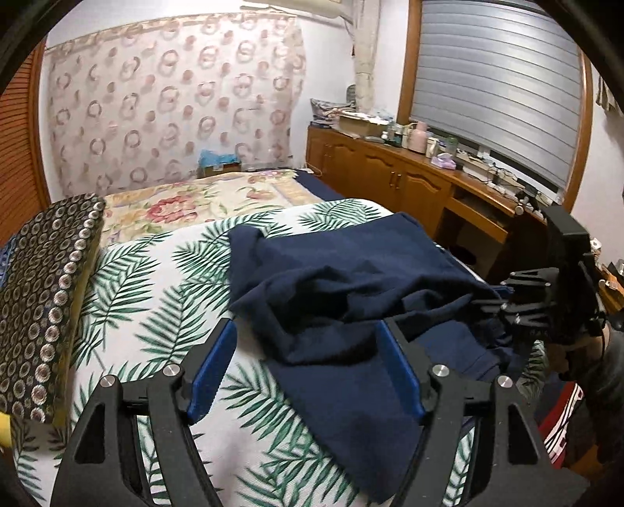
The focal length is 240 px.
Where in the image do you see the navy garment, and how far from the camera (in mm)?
(362, 281), 214 mm

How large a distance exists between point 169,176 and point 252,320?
2.03 m

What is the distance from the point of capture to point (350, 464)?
0.12 m

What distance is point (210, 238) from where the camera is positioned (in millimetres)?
335

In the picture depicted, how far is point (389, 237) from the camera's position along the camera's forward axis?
1.204 ft

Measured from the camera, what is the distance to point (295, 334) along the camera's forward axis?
0.671 ft

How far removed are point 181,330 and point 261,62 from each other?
2210 millimetres

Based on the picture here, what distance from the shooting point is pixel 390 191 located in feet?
5.03

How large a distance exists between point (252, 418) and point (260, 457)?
3.4 centimetres

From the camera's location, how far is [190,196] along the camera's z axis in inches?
42.69

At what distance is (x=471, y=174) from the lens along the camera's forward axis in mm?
1312

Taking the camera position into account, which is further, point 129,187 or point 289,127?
point 289,127

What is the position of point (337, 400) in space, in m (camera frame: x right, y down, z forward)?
(0.024, 0.105, 0.163)

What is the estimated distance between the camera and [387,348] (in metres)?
0.10

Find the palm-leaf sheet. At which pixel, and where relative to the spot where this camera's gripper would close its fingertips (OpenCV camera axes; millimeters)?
(163, 296), offset (-163, 3, 110)

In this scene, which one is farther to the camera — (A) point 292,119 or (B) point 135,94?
(A) point 292,119

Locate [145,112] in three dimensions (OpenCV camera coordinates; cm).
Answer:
(-126.0, -117.4, 129.9)

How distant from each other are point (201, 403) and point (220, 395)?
0.12m

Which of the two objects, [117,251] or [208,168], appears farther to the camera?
[208,168]
